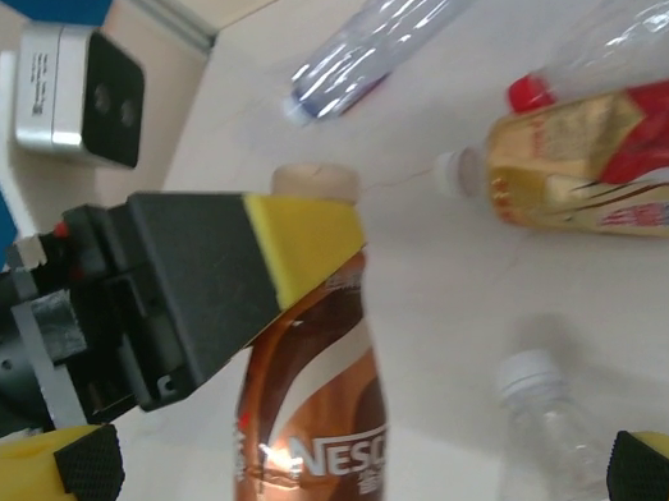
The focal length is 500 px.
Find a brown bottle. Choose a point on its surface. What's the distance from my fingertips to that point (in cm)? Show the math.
Where the fingertips would meet: pixel (365, 451), depth ≈ 9.4 cm
Brown bottle: pixel (311, 419), depth ≈ 16.1 cm
Forward = object depth - fingertip depth = 16.1 - 9.4 = 6.7 cm
Right of the fingertips ≈ -1.6 cm
Down from the fingertips ≈ 1.4 cm
Total distance = √(forward² + right² + down²) = √(6.7² + (-1.6)² + 1.4²) = 7.0 cm
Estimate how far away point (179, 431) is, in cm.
49.2
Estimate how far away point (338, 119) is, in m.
0.486
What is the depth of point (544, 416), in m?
0.242
